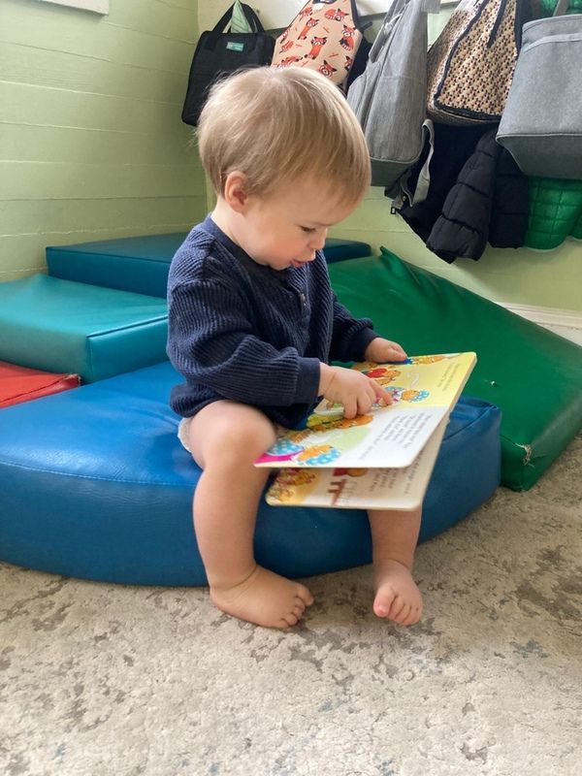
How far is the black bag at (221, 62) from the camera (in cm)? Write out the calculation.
Opposite edges: (181, 118), (275, 39)
True size ~ 38.6 cm
Apparent size = sqrt((275 - 181)**2 + (118 - 39)**2) = 123 px
Focal length ~ 690 px
Depth = focal length * true size / apparent size = 690 * 38.6 / 123 = 216.5 cm
